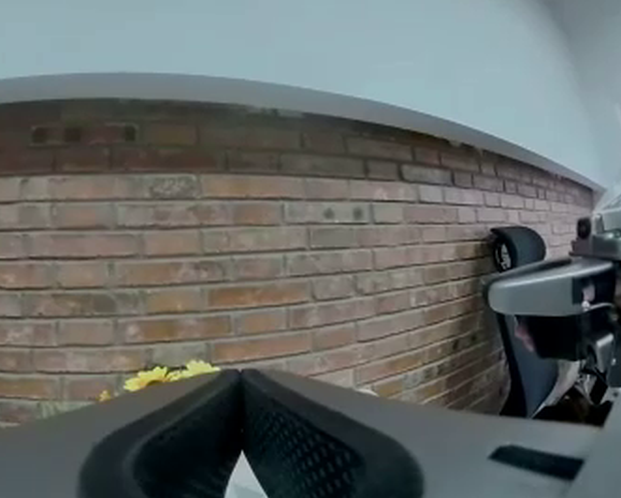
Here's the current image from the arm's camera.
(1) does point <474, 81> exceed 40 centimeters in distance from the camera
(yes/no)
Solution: yes
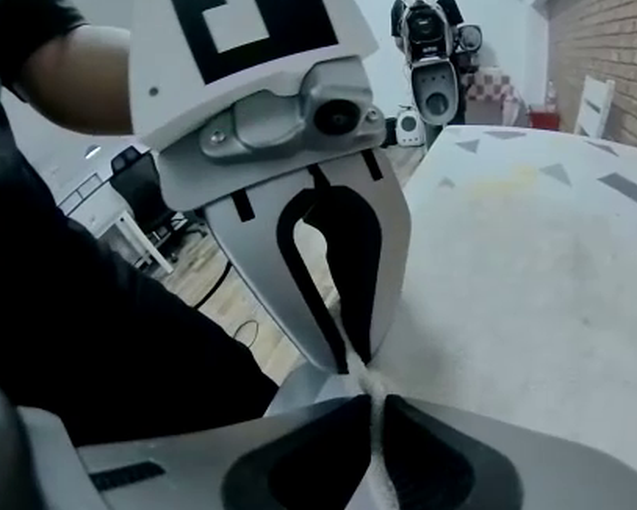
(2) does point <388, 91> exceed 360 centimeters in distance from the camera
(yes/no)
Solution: no
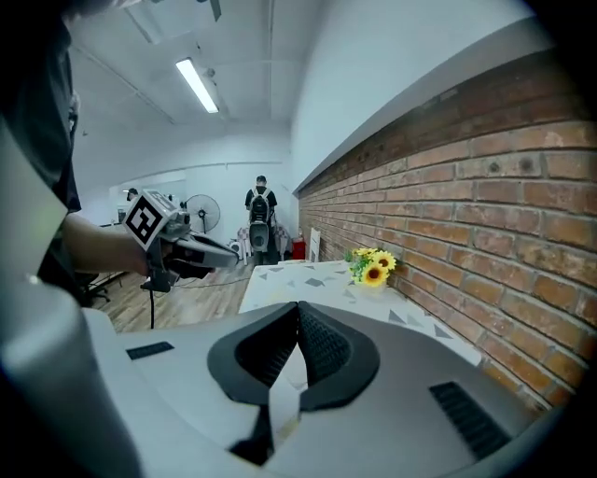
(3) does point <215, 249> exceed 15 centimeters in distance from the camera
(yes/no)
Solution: yes
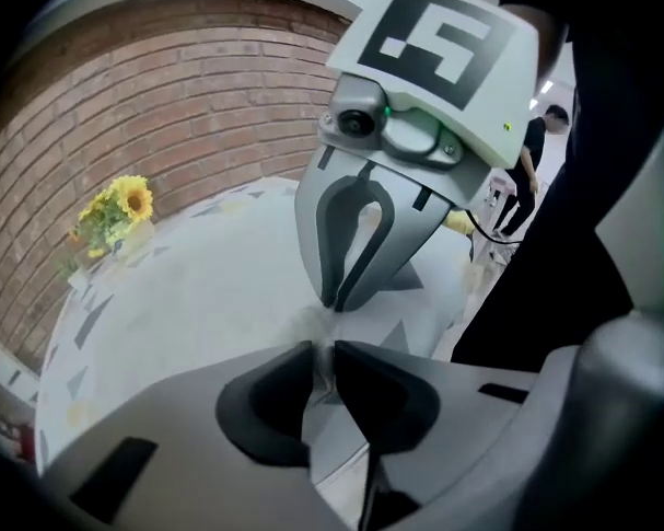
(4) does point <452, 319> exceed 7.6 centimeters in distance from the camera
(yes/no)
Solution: yes
